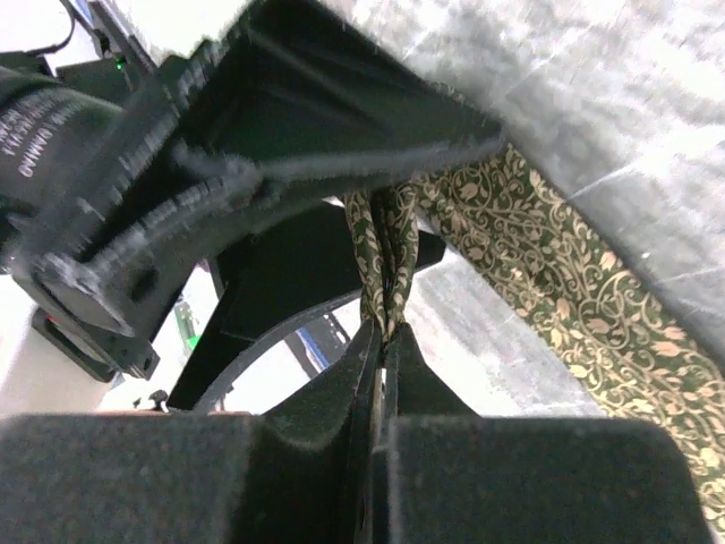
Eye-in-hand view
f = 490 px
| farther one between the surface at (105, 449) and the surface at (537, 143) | The surface at (537, 143). |
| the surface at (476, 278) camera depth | 0.208 m. |
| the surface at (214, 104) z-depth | 0.123 m. |
